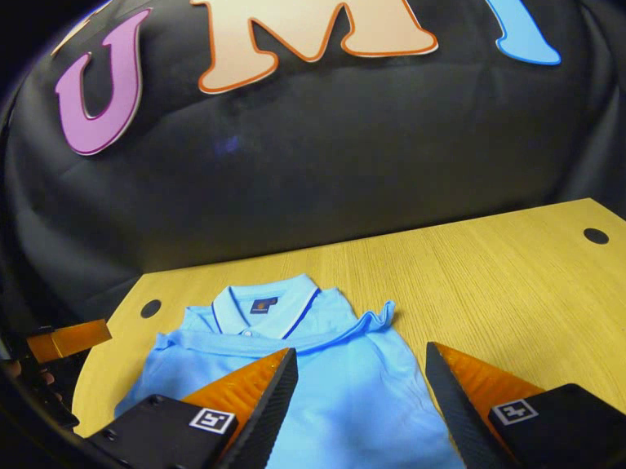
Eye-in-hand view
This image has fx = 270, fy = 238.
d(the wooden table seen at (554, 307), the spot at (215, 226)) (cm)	52.5
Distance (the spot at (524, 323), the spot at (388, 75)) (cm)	40.5
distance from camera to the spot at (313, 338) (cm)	27.4
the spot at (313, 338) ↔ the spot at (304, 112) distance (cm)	33.3
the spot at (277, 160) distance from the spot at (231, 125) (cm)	9.6
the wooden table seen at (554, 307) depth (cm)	19.4
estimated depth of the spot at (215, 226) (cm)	44.1
